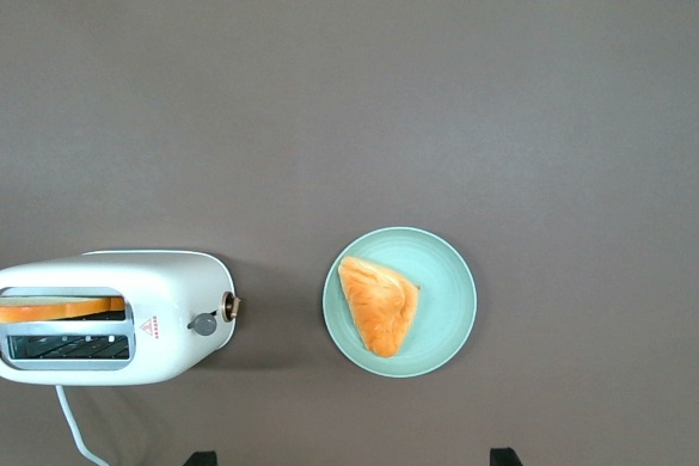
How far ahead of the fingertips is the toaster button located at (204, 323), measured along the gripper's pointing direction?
Along the tool axis, the toaster button located at (204, 323) sits beyond the tool tip by 32.9 cm.
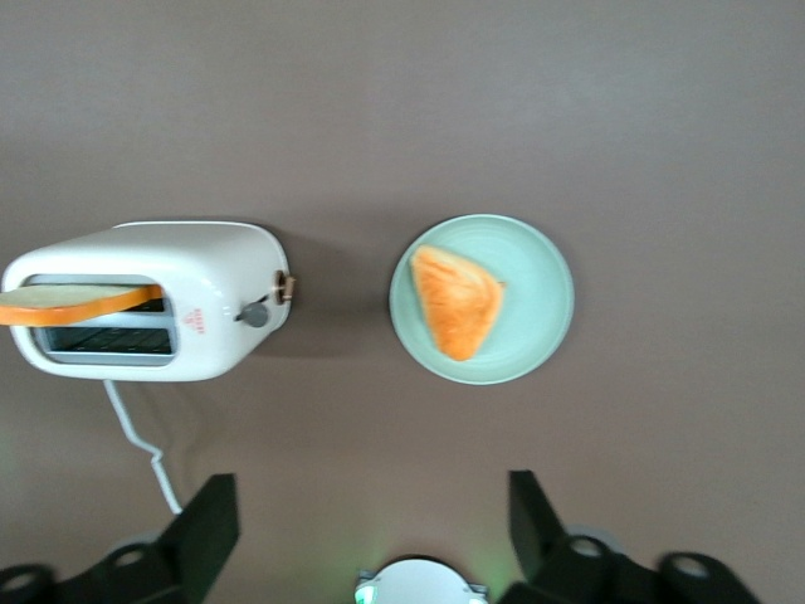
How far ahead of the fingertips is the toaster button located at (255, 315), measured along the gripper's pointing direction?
Along the tool axis, the toaster button located at (255, 315) sits beyond the tool tip by 29.4 cm.
